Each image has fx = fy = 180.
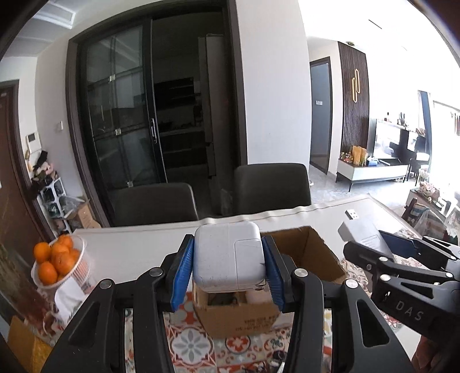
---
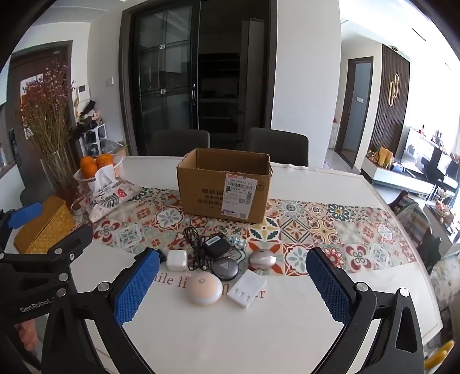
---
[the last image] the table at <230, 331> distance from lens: 259 millimetres
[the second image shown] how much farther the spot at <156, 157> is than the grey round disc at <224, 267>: 515 millimetres
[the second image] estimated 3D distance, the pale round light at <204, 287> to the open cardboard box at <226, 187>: 235 millimetres
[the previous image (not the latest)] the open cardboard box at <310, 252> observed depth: 328 millimetres
